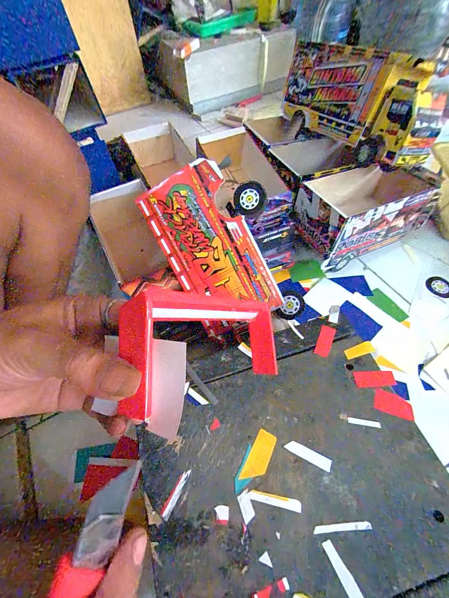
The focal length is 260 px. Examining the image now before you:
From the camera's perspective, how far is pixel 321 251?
514 millimetres

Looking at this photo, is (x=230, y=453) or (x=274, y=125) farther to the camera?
(x=274, y=125)

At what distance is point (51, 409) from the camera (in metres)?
0.16

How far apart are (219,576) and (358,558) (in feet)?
0.38

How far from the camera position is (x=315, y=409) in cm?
27.3

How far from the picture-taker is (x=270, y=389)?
0.937ft

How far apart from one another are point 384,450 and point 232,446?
0.483 feet

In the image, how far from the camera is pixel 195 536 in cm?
21.9

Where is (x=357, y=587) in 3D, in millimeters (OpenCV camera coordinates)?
(104, 227, 196)

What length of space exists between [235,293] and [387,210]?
32.5 cm

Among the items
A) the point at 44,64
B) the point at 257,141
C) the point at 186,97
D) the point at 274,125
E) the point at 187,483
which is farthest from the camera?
the point at 186,97

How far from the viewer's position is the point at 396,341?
511mm

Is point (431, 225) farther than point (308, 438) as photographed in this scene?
Yes

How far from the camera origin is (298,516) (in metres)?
0.22

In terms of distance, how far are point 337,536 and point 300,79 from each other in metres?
0.79

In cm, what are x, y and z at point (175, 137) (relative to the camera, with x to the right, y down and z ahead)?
(-12.6, -41.4, 66.6)

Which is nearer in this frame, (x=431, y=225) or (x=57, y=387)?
(x=57, y=387)

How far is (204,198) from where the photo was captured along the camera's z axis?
1.277 ft

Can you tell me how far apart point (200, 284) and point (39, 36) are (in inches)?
18.60

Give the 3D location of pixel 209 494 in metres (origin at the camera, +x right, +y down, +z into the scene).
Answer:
(-0.014, 0.184, 0.235)

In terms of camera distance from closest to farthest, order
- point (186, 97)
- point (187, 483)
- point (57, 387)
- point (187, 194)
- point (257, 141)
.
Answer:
1. point (57, 387)
2. point (187, 483)
3. point (187, 194)
4. point (257, 141)
5. point (186, 97)

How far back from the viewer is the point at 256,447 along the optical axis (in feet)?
0.83

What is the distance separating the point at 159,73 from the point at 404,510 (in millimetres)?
1568
